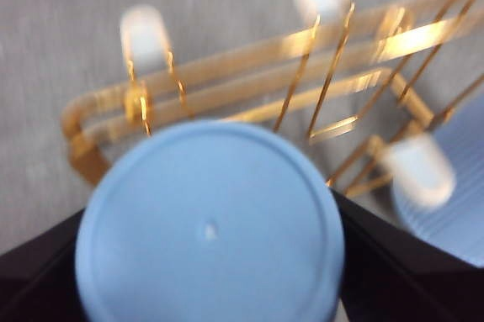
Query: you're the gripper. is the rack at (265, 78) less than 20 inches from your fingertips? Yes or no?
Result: yes
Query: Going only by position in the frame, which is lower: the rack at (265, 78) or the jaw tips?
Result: the jaw tips
